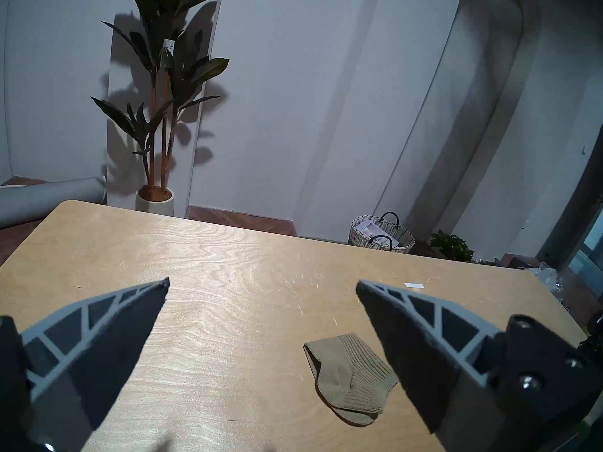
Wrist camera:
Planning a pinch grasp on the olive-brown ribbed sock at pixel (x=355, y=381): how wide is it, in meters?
0.109 m
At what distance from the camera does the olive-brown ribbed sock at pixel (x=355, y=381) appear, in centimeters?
29.4 cm
